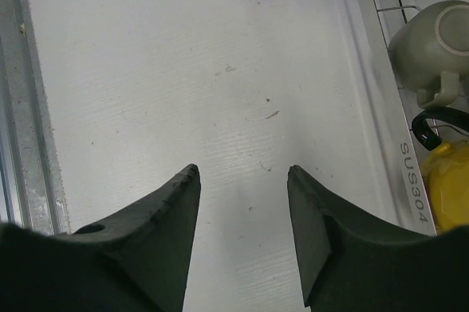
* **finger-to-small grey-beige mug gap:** 7.3 inches
